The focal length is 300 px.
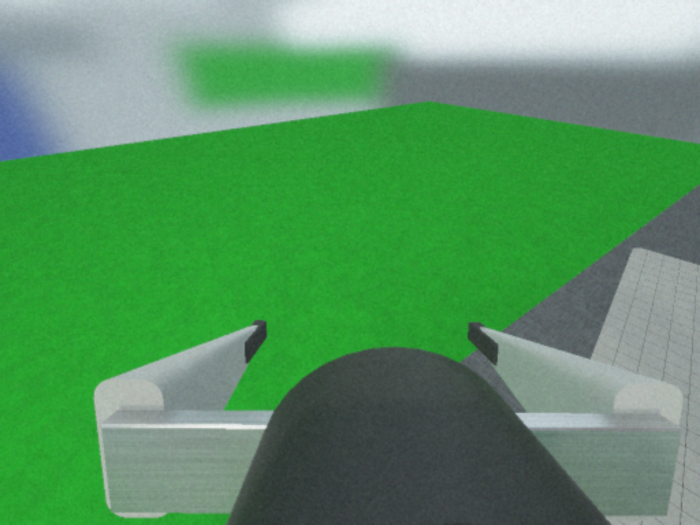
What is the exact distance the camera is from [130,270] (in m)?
1.448

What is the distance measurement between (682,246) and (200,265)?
5.285 feet

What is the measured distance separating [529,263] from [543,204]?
30.15 inches

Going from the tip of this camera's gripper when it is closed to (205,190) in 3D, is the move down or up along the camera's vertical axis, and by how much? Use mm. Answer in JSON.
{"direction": "up", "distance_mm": 580}

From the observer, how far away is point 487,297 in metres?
1.254

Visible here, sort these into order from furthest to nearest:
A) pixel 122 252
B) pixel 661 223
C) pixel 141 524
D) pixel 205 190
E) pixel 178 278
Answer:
pixel 205 190 > pixel 122 252 > pixel 178 278 > pixel 141 524 > pixel 661 223

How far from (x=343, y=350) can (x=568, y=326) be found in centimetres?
80.2

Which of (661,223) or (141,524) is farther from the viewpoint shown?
(141,524)

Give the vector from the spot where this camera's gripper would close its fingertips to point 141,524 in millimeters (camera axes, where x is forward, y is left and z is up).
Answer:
(513, 483, -559)

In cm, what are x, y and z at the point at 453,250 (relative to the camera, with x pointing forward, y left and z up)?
(153.9, -53.7, 6.0)

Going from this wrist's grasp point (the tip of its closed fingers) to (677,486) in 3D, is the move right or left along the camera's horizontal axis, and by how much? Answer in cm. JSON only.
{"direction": "right", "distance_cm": 22.1}

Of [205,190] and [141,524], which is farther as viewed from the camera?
[205,190]

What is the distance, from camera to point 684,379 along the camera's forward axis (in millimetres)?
273

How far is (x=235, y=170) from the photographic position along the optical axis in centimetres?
260.2

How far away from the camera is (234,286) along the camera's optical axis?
133.6 cm

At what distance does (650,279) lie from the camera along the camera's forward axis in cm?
38.8

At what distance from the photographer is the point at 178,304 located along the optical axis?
1.249 meters

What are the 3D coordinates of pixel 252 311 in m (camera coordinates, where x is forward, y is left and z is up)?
(1.210, 0.400, -0.199)

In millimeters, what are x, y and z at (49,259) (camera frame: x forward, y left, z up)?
(1535, 1558, 18)

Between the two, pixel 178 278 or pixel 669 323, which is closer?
pixel 669 323

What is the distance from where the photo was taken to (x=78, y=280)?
1.385 meters

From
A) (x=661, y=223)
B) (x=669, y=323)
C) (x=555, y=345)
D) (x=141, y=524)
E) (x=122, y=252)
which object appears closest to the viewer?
(x=555, y=345)

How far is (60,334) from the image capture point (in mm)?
1126

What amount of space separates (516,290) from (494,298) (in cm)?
12.5

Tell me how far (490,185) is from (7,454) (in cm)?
268.8

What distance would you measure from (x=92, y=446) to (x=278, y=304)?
2.216ft

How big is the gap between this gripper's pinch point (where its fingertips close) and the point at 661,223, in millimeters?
637
